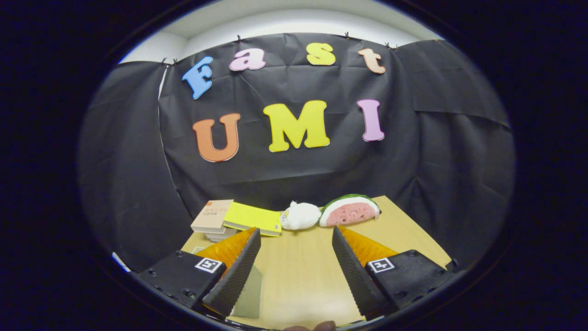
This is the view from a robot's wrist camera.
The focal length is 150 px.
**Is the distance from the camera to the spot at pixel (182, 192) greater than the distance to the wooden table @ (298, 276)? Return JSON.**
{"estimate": true}

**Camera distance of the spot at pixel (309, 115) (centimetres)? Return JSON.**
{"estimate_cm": 76.1}

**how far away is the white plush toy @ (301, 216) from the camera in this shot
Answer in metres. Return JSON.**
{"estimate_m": 0.596}

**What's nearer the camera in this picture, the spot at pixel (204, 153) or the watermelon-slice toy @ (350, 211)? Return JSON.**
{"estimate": "watermelon-slice toy @ (350, 211)"}

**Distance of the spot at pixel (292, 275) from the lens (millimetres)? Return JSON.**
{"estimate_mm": 354}

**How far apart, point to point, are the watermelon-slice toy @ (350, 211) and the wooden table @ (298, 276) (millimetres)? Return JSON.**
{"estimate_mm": 362}

